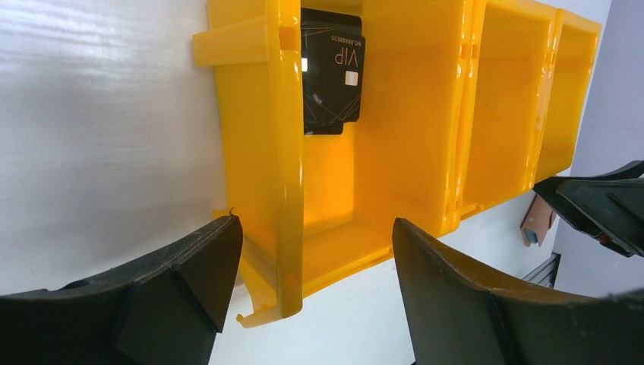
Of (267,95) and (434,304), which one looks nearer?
(434,304)

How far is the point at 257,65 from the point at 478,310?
11.1cm

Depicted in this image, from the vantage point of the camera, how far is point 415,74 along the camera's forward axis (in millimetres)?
192

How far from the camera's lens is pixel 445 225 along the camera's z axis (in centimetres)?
19.7

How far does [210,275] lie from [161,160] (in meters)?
0.079

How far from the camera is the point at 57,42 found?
128mm

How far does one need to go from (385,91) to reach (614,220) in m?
0.245

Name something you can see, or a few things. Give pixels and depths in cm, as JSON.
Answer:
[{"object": "black card", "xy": [333, 72], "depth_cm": 20.1}]

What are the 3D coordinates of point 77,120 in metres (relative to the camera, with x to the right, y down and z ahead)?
(-0.105, -0.028, 0.137)

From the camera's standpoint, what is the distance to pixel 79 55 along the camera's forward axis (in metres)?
0.133

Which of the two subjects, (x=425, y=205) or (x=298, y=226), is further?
(x=425, y=205)

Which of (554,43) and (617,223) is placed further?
(617,223)

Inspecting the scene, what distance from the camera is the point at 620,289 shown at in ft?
2.093

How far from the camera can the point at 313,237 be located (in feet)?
0.737

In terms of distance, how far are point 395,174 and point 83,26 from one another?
0.175 meters

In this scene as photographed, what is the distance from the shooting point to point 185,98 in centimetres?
16.2

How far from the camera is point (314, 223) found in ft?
0.758

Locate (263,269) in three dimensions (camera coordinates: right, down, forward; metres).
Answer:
(-0.029, 0.038, 0.151)
